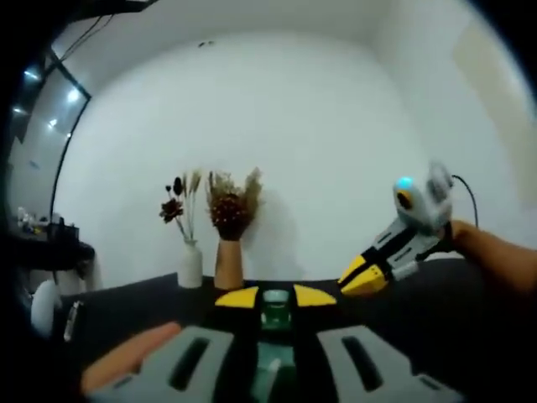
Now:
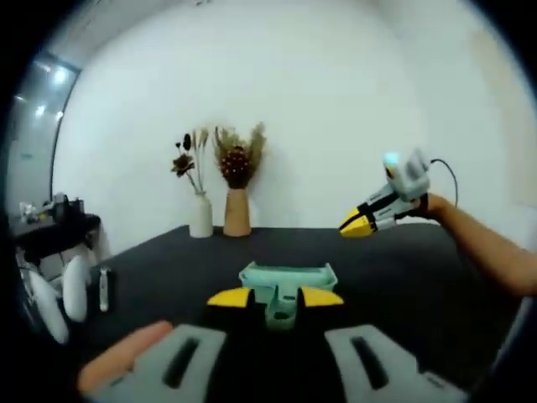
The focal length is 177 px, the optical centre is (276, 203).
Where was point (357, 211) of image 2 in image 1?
[362, 261]
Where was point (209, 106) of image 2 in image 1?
[204, 150]
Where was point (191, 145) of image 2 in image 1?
[182, 190]
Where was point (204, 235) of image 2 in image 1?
[193, 285]
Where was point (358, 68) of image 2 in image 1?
[354, 107]
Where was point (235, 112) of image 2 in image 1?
[230, 157]
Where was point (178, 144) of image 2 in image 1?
[168, 187]
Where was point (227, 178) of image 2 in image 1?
[218, 227]
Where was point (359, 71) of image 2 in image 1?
[355, 111]
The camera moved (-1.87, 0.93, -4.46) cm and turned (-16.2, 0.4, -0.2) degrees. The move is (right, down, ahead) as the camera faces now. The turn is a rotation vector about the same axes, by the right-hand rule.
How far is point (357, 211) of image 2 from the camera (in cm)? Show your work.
Match in image 1: (362, 261)
Lens distortion: too large to triangulate
Estimated depth ~ 30.1 cm
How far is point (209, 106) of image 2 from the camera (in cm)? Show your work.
Match in image 1: (204, 150)
Lens distortion: too large to triangulate
Estimated depth ~ 62.1 cm
